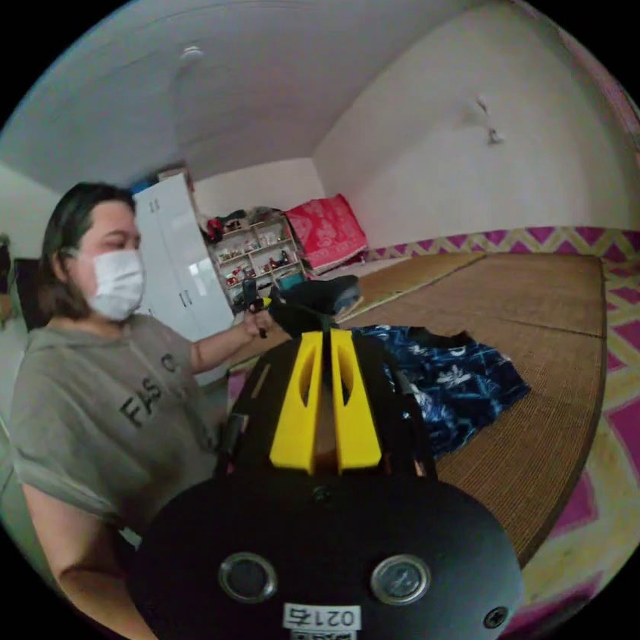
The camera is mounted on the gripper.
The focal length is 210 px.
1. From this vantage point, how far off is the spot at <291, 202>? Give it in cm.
394.4 centimeters
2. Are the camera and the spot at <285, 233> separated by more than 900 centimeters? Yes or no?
No
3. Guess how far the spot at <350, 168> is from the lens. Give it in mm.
3150 millimeters
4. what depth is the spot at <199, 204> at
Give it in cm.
336.1 centimeters
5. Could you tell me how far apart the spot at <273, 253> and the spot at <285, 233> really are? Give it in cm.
43.9 centimeters
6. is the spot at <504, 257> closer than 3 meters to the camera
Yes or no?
Yes
